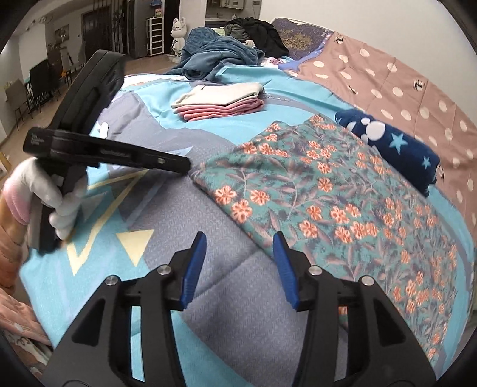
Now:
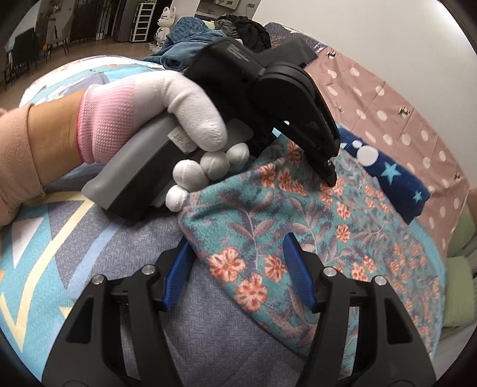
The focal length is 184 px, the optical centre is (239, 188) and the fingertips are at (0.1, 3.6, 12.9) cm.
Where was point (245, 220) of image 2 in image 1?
[238, 172]
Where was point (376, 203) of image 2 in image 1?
[369, 165]
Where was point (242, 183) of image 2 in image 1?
[229, 153]
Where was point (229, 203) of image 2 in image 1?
[223, 165]
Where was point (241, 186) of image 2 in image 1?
[228, 155]
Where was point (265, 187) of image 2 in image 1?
[249, 154]
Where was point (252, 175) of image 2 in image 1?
[235, 148]
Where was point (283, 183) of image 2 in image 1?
[265, 151]
